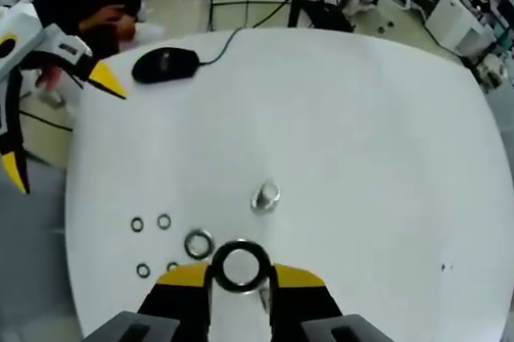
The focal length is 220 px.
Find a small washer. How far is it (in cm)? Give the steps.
Location: (198, 233)
Edge pixels: (184, 244), (214, 244)
Size in pixels = 214 - 184 = 30 px
Physical size: about 3.4 cm
Distance from the camera = focal length * physical size / size in pixels = 220 * 3.4 / 30 = 24.9 cm
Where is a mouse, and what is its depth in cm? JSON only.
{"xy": [165, 64], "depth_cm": 28.3}
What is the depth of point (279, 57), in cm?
30.9
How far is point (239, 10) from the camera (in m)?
1.341
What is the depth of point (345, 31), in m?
1.240
